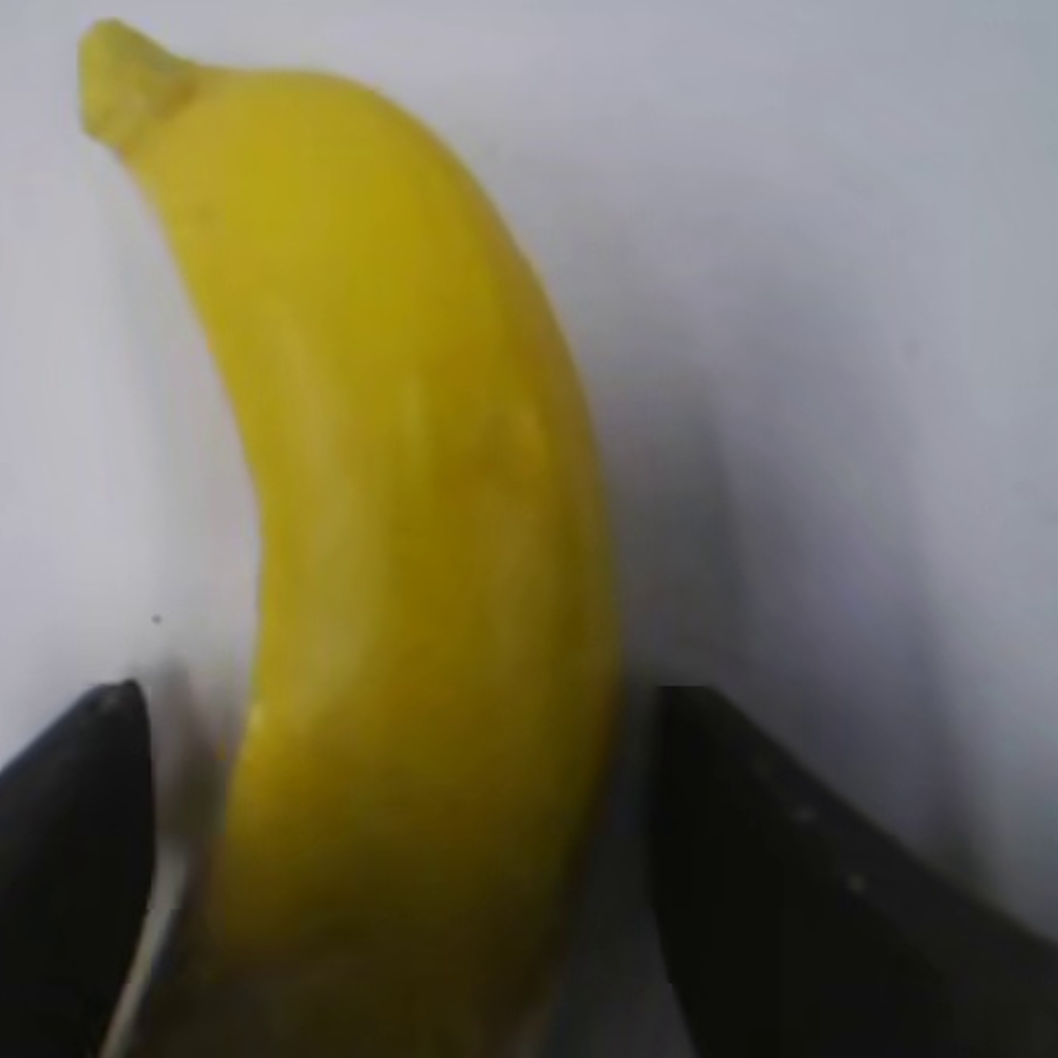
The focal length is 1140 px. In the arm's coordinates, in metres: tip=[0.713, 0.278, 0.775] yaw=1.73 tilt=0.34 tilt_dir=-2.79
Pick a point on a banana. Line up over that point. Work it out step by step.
Banana: pixel (412, 570)
Going straight down, the gripper lands at: (403, 775)
Gap right in the picture ~ 0.002 m
Gap up in the picture ~ 0.025 m
Picture right, in the arm's axes = (cos(yaw), sin(yaw)) = (cos(1.73), sin(1.73)) = (-0.159, 0.987)
Picture up, in the arm's axes = (-sin(yaw), cos(yaw)) = (-0.987, -0.159)
Move = gap right * picture right + gap up * picture up = 0.002 * (-0.159, 0.987) + 0.025 * (-0.987, -0.159) = (-0.025, -0.002) m
Target = tip + move = (0.713, 0.278) + (-0.025, -0.002) = (0.688, 0.276) m
Distance to move = sqrt((-0.025)**2 + (-0.002)**2) = 0.025 m
Lined up already (within 0.02 m)? 0.025 >= 0.02, so no
